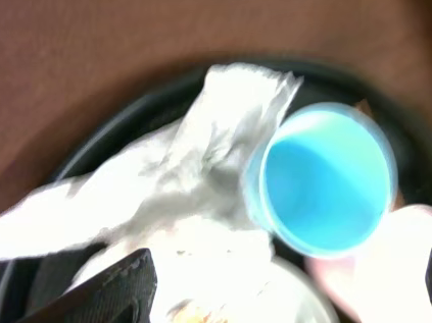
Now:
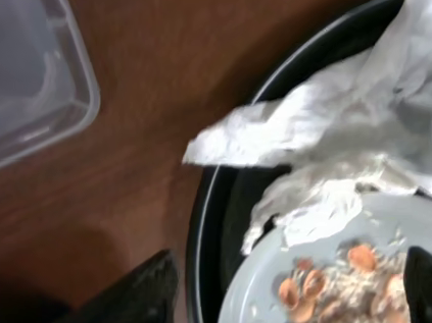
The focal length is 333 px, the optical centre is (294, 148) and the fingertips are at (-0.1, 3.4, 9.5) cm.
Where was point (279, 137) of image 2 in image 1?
[90, 214]
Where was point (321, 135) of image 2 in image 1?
[138, 206]
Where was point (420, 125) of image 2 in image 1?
[231, 187]
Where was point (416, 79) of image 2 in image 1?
[222, 148]
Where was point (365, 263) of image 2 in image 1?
out of view
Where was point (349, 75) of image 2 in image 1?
[160, 148]
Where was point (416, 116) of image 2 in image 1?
[227, 179]
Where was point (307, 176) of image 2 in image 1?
[123, 251]
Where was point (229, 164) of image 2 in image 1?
[26, 256]
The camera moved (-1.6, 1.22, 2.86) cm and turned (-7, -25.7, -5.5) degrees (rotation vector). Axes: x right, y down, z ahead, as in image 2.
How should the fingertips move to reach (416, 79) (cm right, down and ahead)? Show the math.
In image 1: (222, 148)
Lens distortion: small
With the camera's turn undone = (222, 148) rotated by (7, 25.7, 5.5) degrees = (376, 107)
Shift in x = 376 − 416 = -40 px
Pixels from centre = 376 − 294 = 82 px
Depth = (focal length × move right − pixels from centre × move ahead) ÷ shift = (333 × (-1.6) − 82 × 2.86) ÷ (-40) = (-532.8 − 234.52) ÷ (-40) = -767.32 ÷ (-40) = 19.2 cm
Right of the camera = (x − centre x) × depth ÷ focal length = (416 − 294) × 19.2 ÷ 333 = 7.0 cm
Down from the camera = (y − centre y) × depth ÷ focal length = (79 − 148) × 19.2 ÷ 333 = -4.0 cm
Offset = (right, down, depth) − fingertips = (7.0, -4.0, 19.2) − (-0.1, 3.4, 9.5) = (7.1, -7.4, 9.7) cm
Between the fingers? no
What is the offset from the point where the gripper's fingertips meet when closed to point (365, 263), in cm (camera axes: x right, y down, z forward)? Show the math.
In image 1: out of view, so can't triangulate
Depth ≈ 19.9 cm
Right of the camera = (x − centre x) × depth ÷ focal length = (365 − 294) × 19.9 ÷ 333 = 4.2 cm
Down from the camera = (y − centre y) × depth ÷ focal length = (263 − 148) × 19.9 ÷ 333 = 6.9 cm
Offset = (right, down, depth) − fingertips = (4.2, 6.9, 19.9) − (-0.1, 3.4, 9.5) = (4.3, 3.5, 10.4) cm
Between the fingers? no
